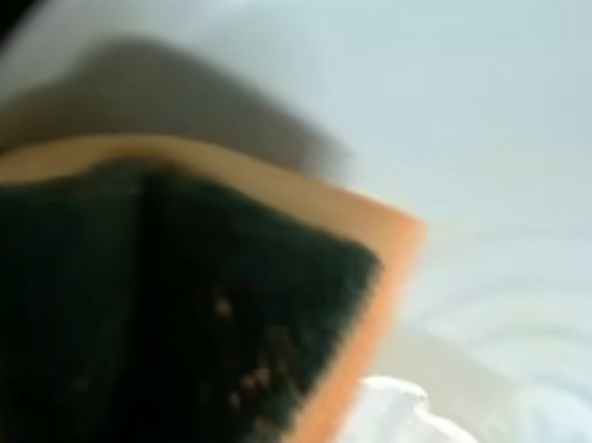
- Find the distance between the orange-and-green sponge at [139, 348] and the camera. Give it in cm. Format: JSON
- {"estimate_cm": 8.2}
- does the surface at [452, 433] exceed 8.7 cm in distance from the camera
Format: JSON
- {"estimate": true}
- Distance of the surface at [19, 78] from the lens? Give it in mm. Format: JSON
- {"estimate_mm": 94}
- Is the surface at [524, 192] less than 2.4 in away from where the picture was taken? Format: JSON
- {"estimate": false}
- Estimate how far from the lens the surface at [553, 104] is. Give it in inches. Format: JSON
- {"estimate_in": 4.8}
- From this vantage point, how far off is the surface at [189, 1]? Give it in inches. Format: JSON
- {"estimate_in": 4.0}
